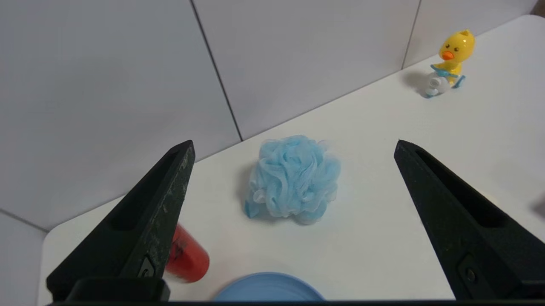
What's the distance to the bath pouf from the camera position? approx. 388 mm
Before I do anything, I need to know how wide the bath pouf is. approx. 133 mm
